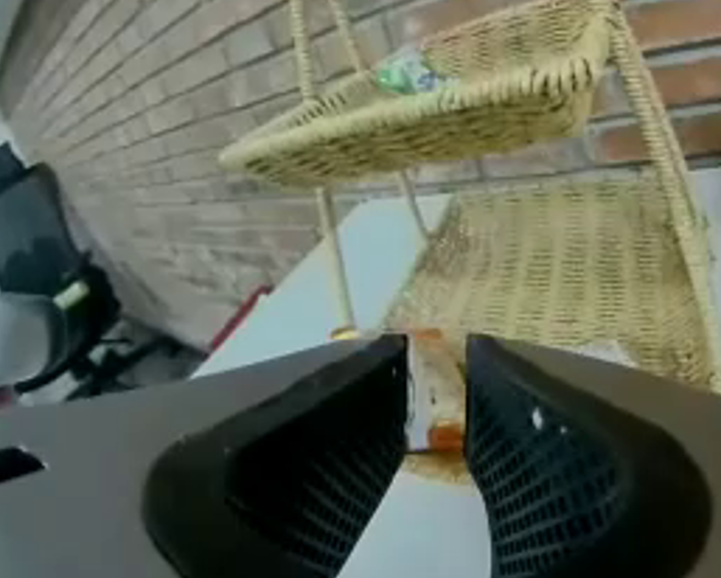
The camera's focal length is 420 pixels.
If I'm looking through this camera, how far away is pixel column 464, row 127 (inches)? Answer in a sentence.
The z-distance from the camera to pixel column 464, row 127 is 4.5 in.
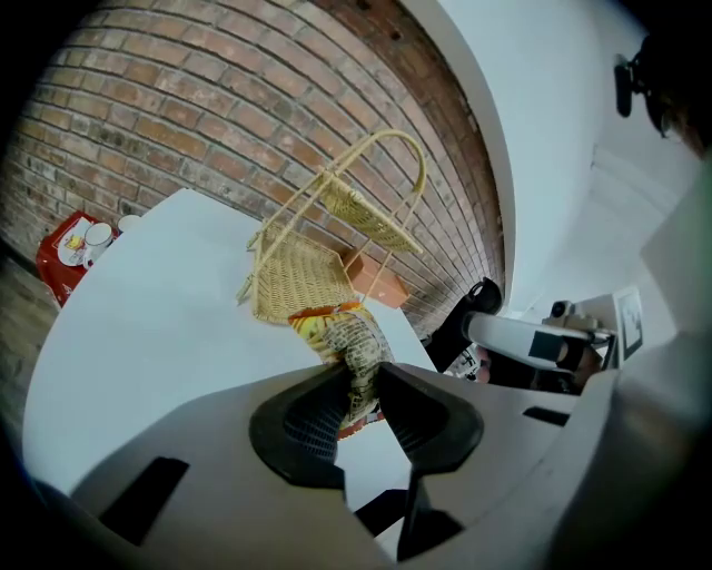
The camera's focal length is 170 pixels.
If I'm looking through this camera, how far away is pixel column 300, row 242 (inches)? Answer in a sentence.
The z-distance from the camera to pixel column 300, row 242 is 15.6 in.
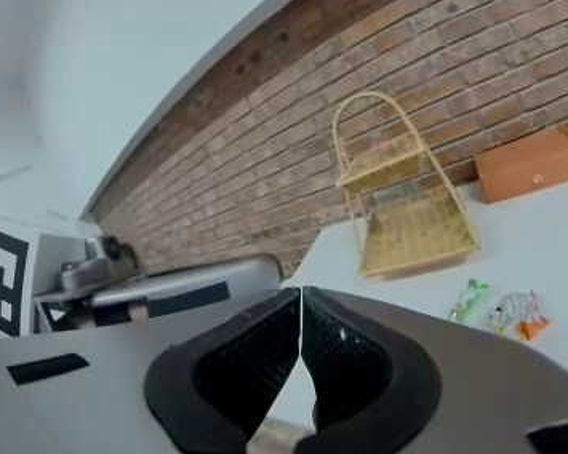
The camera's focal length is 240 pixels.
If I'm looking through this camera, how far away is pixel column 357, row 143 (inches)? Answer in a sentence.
The z-distance from the camera to pixel column 357, row 143 is 25.8 in.
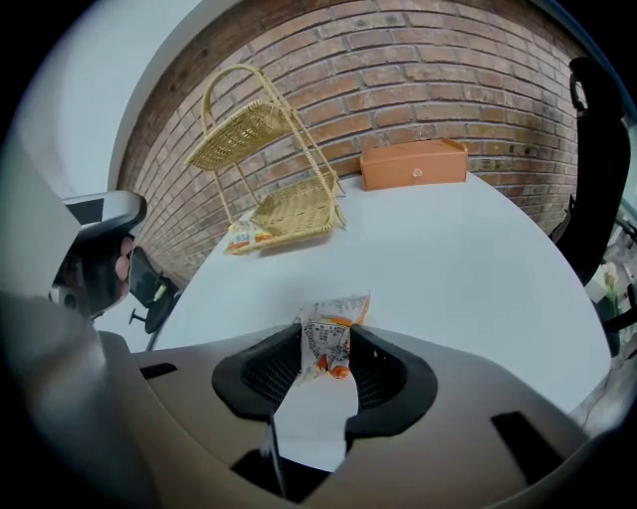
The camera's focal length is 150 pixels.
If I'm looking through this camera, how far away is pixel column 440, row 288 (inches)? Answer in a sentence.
The z-distance from the camera to pixel column 440, row 288 is 5.4 in.
